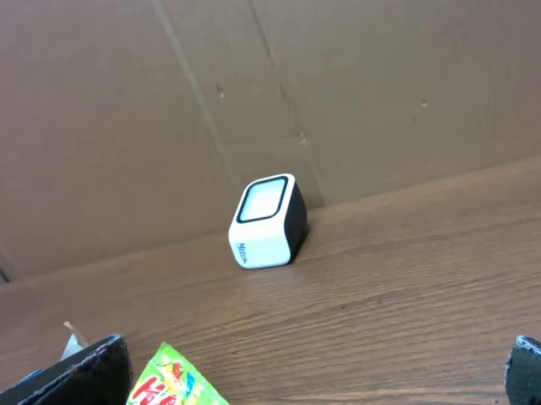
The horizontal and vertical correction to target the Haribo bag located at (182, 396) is 11.2 centimeters to the left and 20.1 centimeters down.
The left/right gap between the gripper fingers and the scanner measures 6.8 centimeters to the left.
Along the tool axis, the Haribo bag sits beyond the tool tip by 15.8 centimeters.
